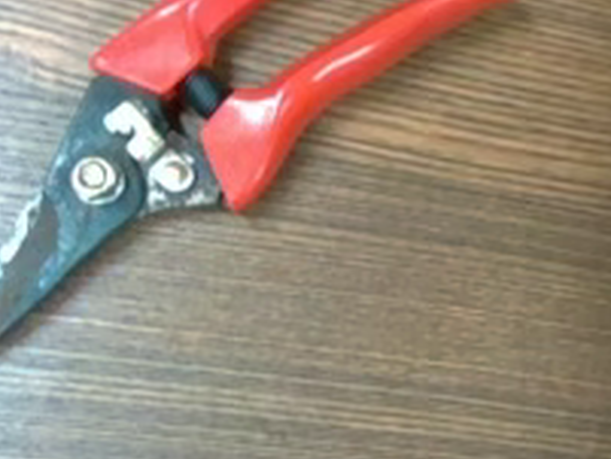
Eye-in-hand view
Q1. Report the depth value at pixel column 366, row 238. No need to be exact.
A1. 27 cm

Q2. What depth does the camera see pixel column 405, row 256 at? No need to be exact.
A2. 26 cm

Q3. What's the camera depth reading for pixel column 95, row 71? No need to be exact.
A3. 27 cm

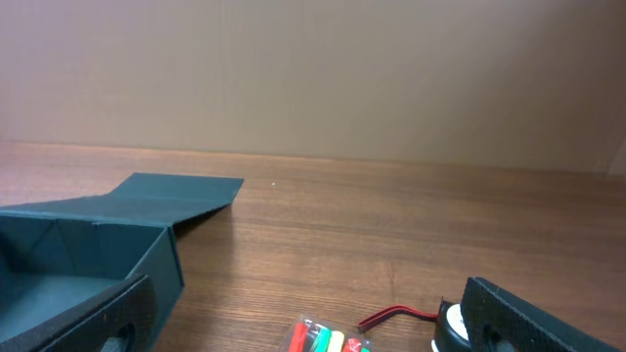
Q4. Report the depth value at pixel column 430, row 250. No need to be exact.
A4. 40 cm

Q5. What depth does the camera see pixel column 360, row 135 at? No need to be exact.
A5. 61 cm

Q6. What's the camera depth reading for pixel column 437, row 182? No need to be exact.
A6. 56 cm

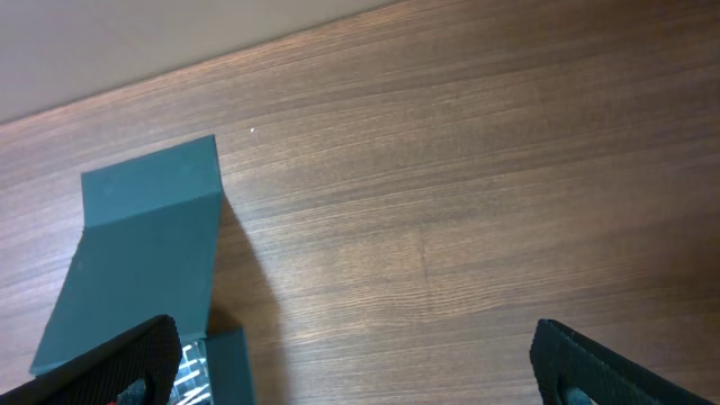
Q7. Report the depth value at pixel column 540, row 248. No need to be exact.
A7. 39 cm

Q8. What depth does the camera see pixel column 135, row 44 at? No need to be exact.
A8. 44 cm

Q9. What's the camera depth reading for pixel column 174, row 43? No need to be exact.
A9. 45 cm

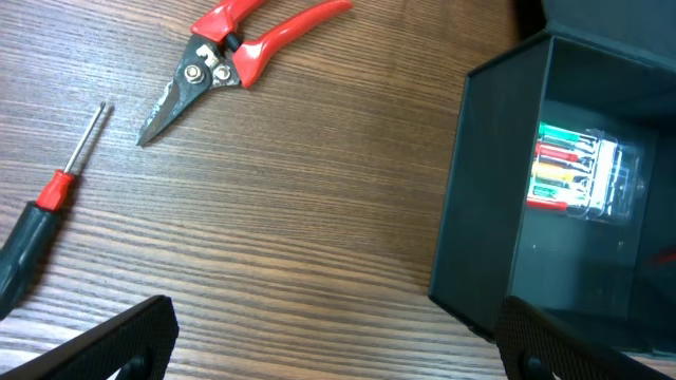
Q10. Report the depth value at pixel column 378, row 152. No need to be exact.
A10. 26 cm

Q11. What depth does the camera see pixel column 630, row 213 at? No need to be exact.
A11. 30 cm

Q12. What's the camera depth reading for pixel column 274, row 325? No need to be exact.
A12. 25 cm

